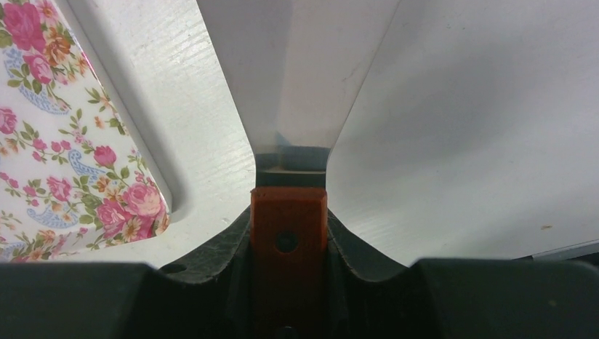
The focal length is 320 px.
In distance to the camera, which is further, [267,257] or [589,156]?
[589,156]

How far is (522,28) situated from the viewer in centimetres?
14.0

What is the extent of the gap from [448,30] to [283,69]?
0.09 metres

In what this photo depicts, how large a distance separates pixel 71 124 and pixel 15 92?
0.04m

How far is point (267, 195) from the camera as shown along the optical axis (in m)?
0.10

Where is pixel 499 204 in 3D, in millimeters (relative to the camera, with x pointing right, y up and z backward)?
(113, -19, -178)

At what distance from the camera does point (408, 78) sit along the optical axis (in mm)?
156

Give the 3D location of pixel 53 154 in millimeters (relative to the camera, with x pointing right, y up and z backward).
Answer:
(-162, 10, -203)

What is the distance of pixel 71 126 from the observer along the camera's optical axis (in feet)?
0.63

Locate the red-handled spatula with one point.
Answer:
[297, 83]

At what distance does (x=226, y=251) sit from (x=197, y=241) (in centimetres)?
14.8

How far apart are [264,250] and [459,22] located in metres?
0.13

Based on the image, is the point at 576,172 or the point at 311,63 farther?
the point at 576,172

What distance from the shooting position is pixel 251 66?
102 millimetres

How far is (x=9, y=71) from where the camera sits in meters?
0.18

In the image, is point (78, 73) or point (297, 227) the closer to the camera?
point (297, 227)

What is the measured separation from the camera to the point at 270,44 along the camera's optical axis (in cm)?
9.6

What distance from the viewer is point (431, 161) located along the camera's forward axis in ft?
0.57
